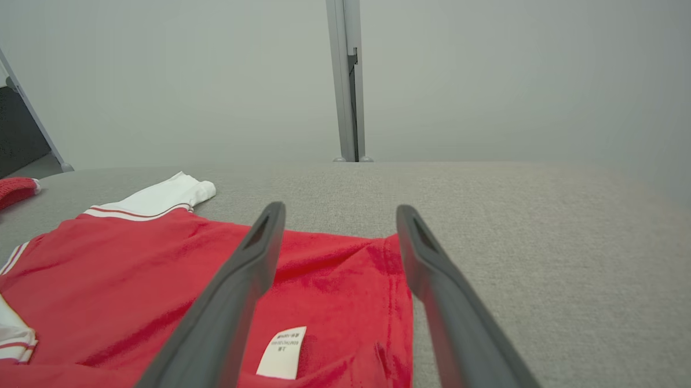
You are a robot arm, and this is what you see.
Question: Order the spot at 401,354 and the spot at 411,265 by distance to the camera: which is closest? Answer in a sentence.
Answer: Of the spot at 411,265 and the spot at 401,354, the one nearer the lens is the spot at 411,265.

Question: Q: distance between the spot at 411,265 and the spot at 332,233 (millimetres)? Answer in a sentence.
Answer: The distance from the spot at 411,265 to the spot at 332,233 is 196 mm.

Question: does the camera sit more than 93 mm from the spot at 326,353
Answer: yes

